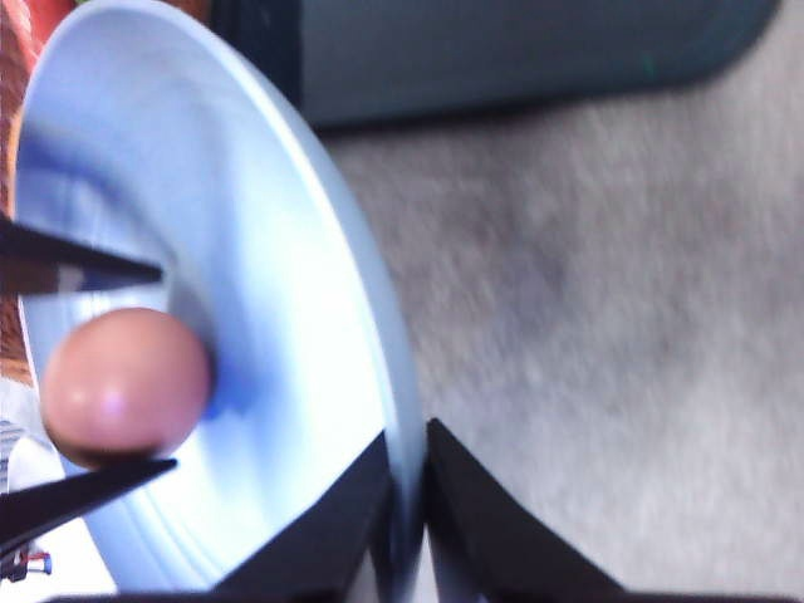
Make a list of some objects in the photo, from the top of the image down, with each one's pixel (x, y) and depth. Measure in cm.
1. dark green tray: [338, 60]; 25.3 cm
2. pink ball: [124, 385]; 15.9 cm

